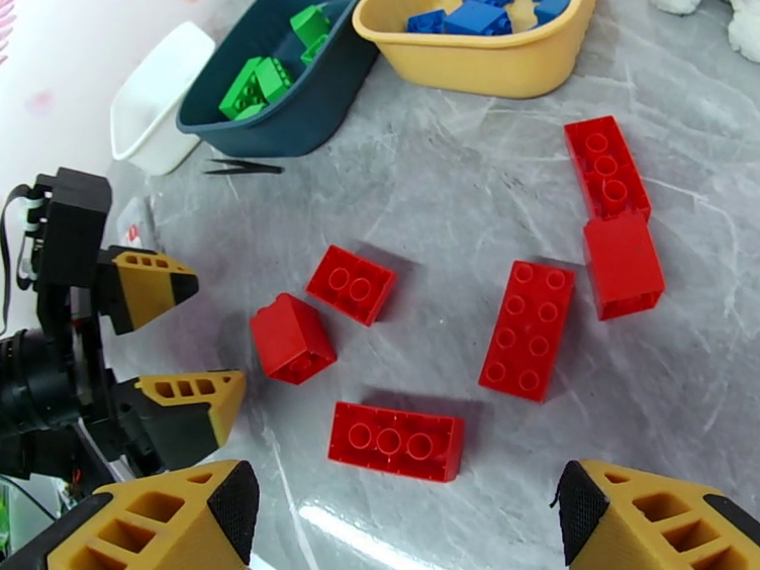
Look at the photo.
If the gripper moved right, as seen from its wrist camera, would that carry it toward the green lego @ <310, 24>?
no
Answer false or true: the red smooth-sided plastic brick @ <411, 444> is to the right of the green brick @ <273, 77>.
true
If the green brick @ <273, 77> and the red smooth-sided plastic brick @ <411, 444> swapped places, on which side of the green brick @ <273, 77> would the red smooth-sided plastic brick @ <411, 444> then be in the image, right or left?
left
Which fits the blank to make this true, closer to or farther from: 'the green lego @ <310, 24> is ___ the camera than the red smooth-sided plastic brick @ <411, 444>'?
farther from
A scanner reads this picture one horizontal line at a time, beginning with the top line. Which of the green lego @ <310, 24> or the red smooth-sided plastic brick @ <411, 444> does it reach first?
the green lego
